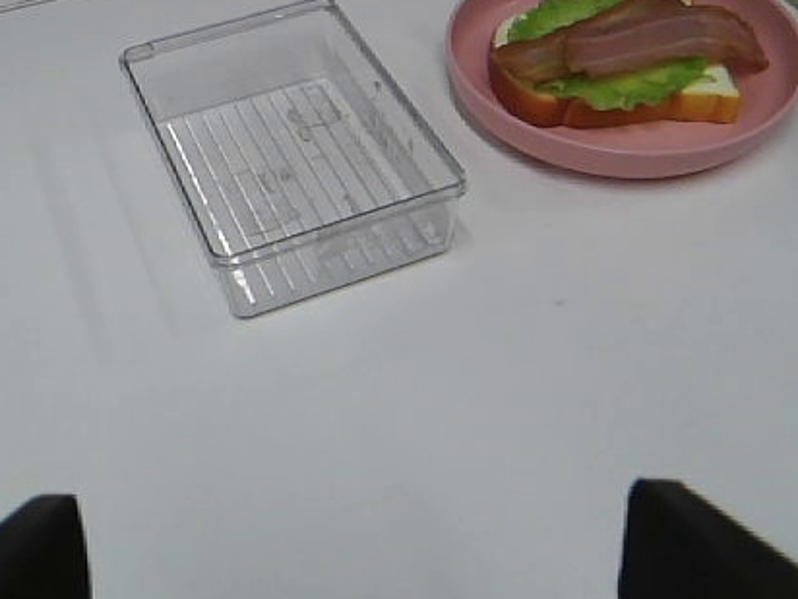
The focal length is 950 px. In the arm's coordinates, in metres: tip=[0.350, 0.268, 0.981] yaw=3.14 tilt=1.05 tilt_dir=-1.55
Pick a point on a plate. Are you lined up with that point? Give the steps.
Plate: at (649, 150)
Going straight down, the gripper lands: below the image
Offset right in the image ≈ 0.161 m
Offset up in the image ≈ 0.338 m
Image right, in the arm's axes = (cos(yaw), sin(yaw)) = (cos(3.14), sin(3.14)) = (-1.000, 0.002)
Image up, in the arm's axes = (-sin(yaw), cos(yaw)) = (-0.002, -1.000)
Move = offset right × image right + offset up × image up = 0.161 × (-1.000, 0.002) + 0.338 × (-0.002, -1.000) = (-0.162, -0.338) m
Goal = tip + move = (0.350, 0.268) + (-0.162, -0.338) = (0.188, -0.070) m
Length of the move = √((-0.162)² + (-0.338)²) = 0.375 m
Lined up (within 0.02 m)? 0.375 ≥ 0.02, so no
